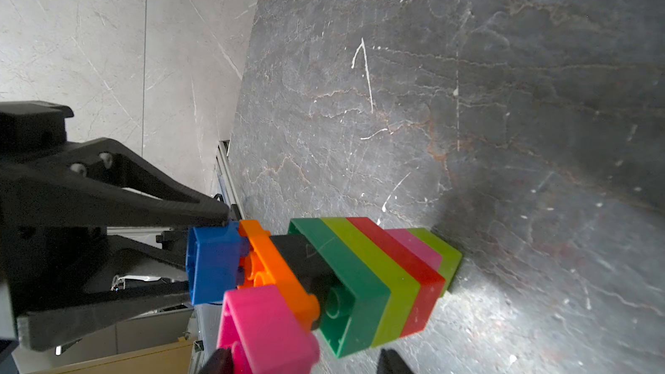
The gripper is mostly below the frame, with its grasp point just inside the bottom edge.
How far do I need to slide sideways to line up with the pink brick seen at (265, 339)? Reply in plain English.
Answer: Seen from the wrist camera, the pink brick seen at (265, 339) is offset from the fingertips by 1.4 centimetres left.
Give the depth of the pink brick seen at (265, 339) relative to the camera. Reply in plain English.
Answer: In camera coordinates, the pink brick seen at (265, 339) has a depth of 8.4 centimetres.
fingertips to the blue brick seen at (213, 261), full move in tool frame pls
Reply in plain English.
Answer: The hand-frame displacement from the fingertips to the blue brick seen at (213, 261) is 4.5 centimetres left, 0.7 centimetres up and 4.1 centimetres forward.
